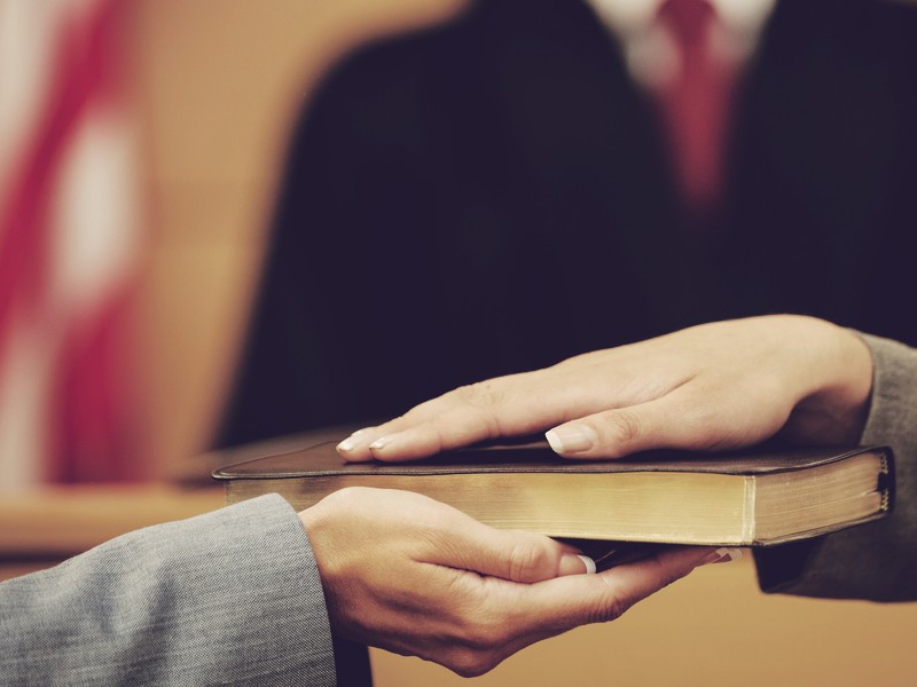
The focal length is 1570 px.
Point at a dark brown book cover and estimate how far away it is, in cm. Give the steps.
Position in the image: (611, 488)
Edge pixels: (214, 476), (886, 499)
Apparent size = √((886 − 214)² + (499 − 476)²) = 672 px
Real size ≈ 21.0 cm
Distance = focal length × real size ÷ apparent size = 1570 × 21.0 ÷ 672 = 49.1 cm
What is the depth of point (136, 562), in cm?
47.3
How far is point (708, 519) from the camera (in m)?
0.48
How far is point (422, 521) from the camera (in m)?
0.48
